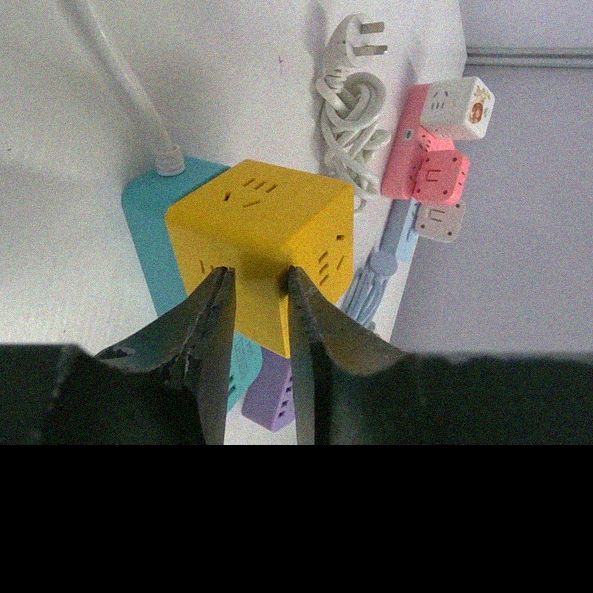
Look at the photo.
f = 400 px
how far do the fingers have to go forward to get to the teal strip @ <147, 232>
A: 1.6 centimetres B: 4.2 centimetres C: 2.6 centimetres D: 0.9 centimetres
B
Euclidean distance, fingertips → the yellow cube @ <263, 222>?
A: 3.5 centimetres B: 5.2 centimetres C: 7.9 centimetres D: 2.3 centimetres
D
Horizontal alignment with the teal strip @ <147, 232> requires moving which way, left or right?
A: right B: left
B
